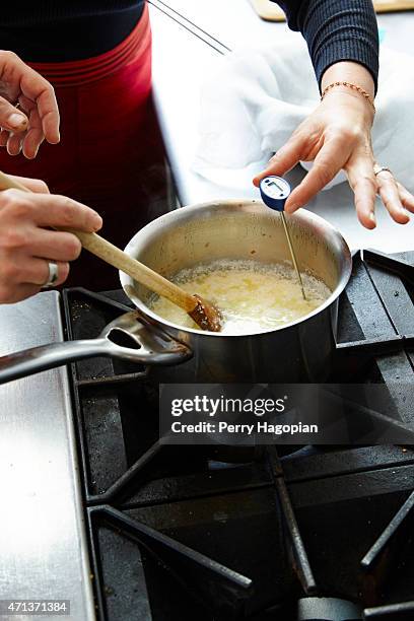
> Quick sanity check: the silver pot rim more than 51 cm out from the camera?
Yes.
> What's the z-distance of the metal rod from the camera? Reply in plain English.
Looks like 100.2 cm.
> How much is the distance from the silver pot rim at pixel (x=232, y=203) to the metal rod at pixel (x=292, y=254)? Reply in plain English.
approx 7.2 cm
